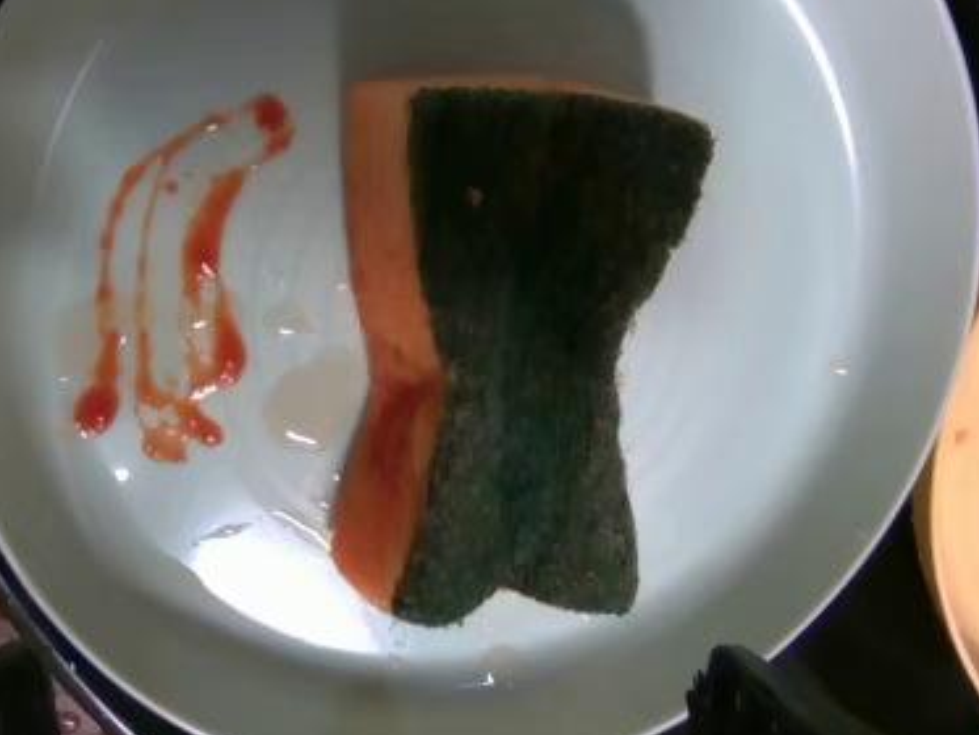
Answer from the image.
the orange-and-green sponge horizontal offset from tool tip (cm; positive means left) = -2.3
